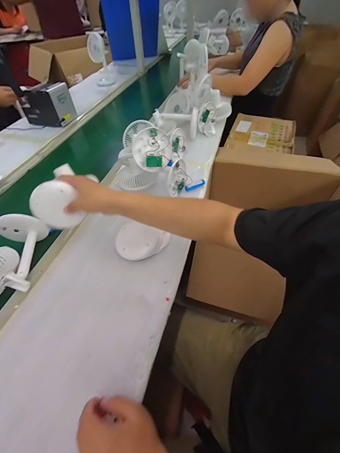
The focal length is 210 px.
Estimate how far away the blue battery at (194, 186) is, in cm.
66.6
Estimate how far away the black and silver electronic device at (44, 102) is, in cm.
95.6
